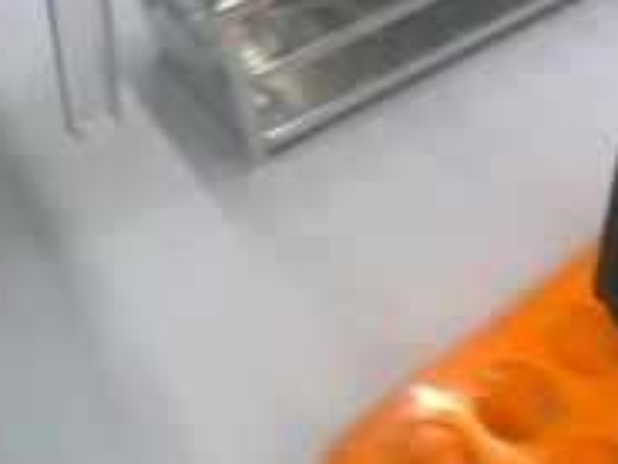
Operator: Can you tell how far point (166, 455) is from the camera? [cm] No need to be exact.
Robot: 21cm
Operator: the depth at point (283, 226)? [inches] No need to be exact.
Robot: 10in
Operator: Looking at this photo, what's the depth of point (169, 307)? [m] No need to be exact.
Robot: 0.24m
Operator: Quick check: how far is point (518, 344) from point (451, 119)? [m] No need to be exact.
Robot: 0.14m
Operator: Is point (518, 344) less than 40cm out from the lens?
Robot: yes
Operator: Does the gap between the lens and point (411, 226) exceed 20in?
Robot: no
